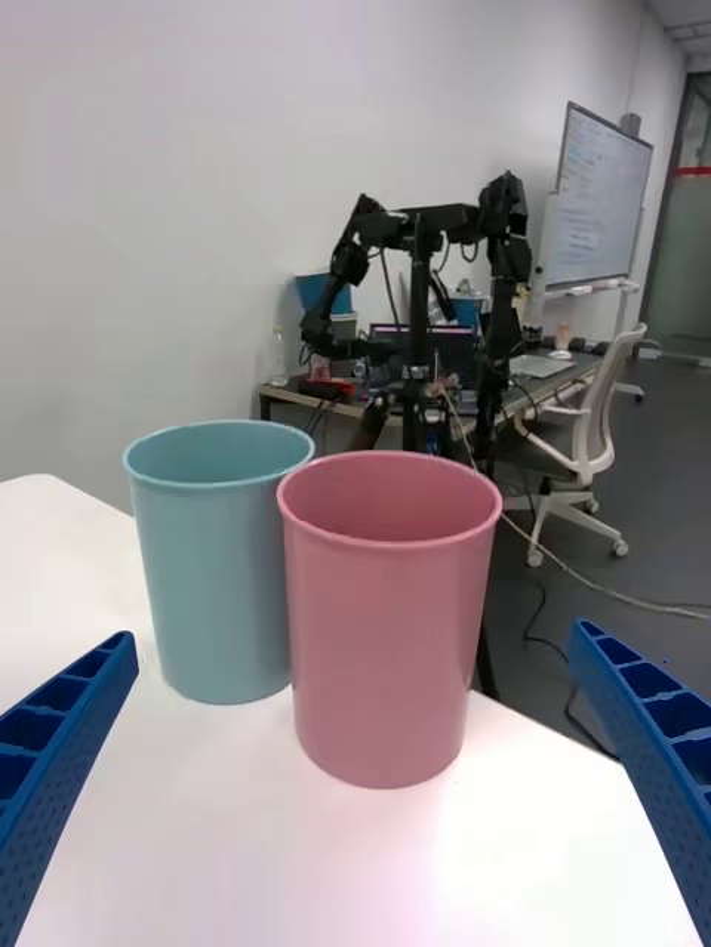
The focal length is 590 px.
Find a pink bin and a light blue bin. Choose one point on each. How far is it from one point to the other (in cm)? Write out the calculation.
Pink bin: at (385, 583), depth ≈ 36.9 cm
Light blue bin: at (208, 521), depth ≈ 45.0 cm
Gap in the image plane ≈ 13.6 cm
Depth gap = 45.0 − 36.9 = 8.1 cm
Straight-line distance = √(gap in the image plane² + depth gap²) = √(13.6² + 8.1²) = 15.8 cm
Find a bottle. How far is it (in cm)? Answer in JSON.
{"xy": [280, 376], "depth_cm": 211.4}
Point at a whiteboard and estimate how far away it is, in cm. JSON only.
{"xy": [600, 188], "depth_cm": 348.8}
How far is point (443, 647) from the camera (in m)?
0.401
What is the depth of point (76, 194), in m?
1.429
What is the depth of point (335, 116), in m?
2.035
